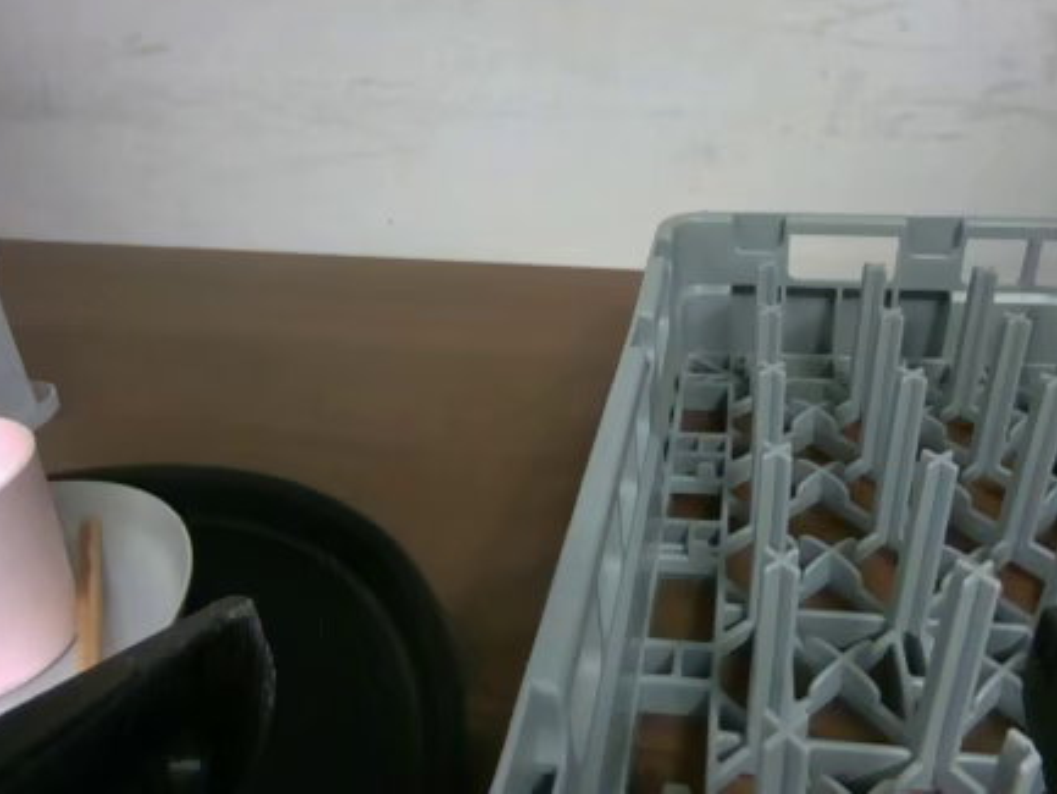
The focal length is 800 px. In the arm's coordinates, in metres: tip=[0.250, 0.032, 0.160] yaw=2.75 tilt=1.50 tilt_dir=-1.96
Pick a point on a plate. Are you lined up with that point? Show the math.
Plate: at (147, 550)
Where the gripper would land if lowered vertically: below the image
Error right in the image ~ -0.224 m
Error up in the image ~ 0.193 m
Image right, in the arm's axes = (cos(yaw), sin(yaw)) = (cos(2.75), sin(2.75)) = (-0.924, 0.382)
Image up, in the arm's axes = (-sin(yaw), cos(yaw)) = (-0.382, -0.924)
Move = error right * image right + error up * image up = -0.224 * (-0.924, 0.382) + 0.193 * (-0.382, -0.924) = (0.133, -0.264) m
Target = tip + move = (0.250, 0.032) + (0.133, -0.264) = (0.383, -0.232) m
Length of the move = sqrt(0.133**2 + (-0.264)**2) = 0.296 m
Lined up (within 0.02 m)? 0.296 >= 0.02, so no
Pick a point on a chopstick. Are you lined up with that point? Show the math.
Chopstick: at (89, 590)
Where the gripper would land if lowered vertically: below the image
Error right in the image ~ -0.230 m
Error up in the image ~ 0.164 m
Image right, in the arm's axes = (cos(yaw), sin(yaw)) = (cos(2.75), sin(2.75)) = (-0.924, 0.382)
Image up, in the arm's axes = (-sin(yaw), cos(yaw)) = (-0.382, -0.924)
Move = error right * image right + error up * image up = -0.230 * (-0.924, 0.382) + 0.164 * (-0.382, -0.924) = (0.150, -0.239) m
Target = tip + move = (0.250, 0.032) + (0.150, -0.239) = (0.400, -0.207) m
Length of the move = sqrt(0.150**2 + (-0.239)**2) = 0.282 m
Lined up (within 0.02 m)? 0.282 >= 0.02, so no
